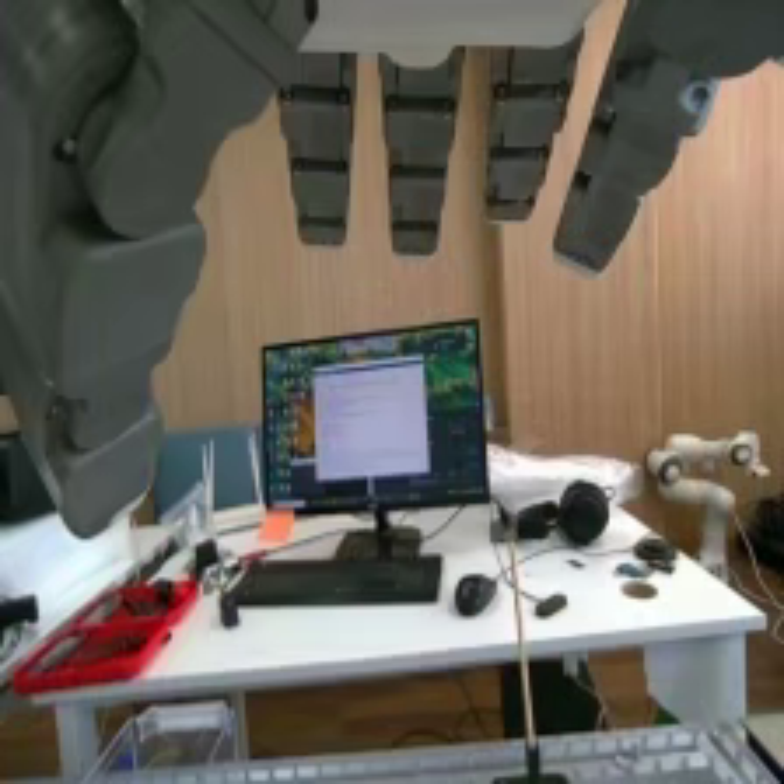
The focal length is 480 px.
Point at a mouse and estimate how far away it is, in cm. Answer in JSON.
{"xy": [474, 593], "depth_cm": 84.3}
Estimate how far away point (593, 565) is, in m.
0.948
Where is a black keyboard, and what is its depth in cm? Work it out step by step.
Location: (267, 582)
Opposite edges: (239, 584), (439, 580)
Span in pixels = sqrt((439 - 239)^2 + (584 - 580)^2) = 200 px
Actual span: about 41.6 cm
Depth = focal length * actual span / span in pixels = 480 * 41.6 / 200 = 99.8 cm
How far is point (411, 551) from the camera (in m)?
1.075
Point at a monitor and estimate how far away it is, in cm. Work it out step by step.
Location: (379, 421)
Opposite edges: (267, 434), (480, 421)
Span in pixels = sqrt((480 - 267)^2 + (434 - 421)^2) = 213 px
Actual span: about 50.9 cm
Depth = focal length * actual span / span in pixels = 480 * 50.9 / 213 = 114.7 cm
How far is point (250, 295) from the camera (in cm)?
274.3
